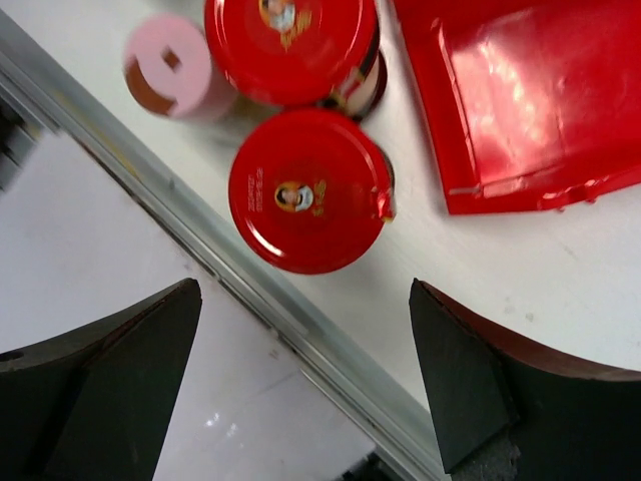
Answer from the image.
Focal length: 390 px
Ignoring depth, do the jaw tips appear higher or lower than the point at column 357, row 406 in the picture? Higher.
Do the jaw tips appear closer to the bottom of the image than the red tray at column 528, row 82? Yes.
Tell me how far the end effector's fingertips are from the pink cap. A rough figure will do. About 121 mm.
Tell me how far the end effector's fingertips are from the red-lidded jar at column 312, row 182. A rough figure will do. About 42 mm.
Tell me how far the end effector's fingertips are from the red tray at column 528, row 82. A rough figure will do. About 208 mm.
